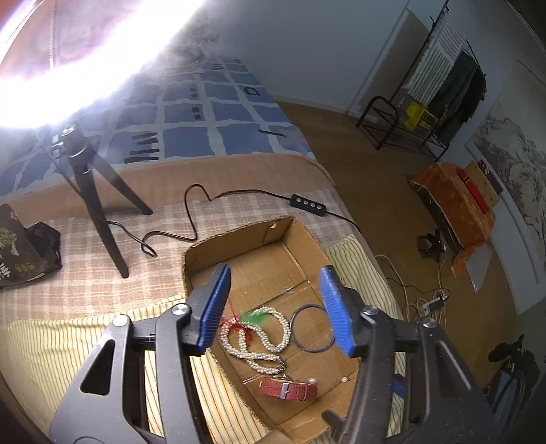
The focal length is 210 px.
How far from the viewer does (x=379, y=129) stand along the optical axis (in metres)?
1.801

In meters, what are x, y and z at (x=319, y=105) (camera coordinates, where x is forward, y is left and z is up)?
(1.657, -0.403, 0.984)

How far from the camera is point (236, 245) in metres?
0.275

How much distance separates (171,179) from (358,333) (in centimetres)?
37.2

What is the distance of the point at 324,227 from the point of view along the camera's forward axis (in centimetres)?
38.0

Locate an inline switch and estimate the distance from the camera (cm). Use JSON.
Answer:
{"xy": [307, 202], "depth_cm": 39.0}

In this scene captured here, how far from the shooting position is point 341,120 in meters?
1.647

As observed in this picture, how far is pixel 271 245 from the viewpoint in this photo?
1.051 feet

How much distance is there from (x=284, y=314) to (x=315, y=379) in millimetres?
105

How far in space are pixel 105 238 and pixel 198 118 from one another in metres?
0.432

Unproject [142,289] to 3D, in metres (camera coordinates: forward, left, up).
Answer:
(0.229, 0.175, -0.097)

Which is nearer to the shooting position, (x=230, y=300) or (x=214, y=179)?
(x=230, y=300)

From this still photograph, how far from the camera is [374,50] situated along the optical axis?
1.229 metres

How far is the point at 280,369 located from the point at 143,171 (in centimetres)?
39.3

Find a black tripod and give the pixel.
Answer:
[92,191]

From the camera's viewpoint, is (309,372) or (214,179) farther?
(214,179)

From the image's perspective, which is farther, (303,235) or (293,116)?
(293,116)

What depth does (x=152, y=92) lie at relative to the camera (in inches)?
21.64

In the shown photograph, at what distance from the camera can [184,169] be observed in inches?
14.52
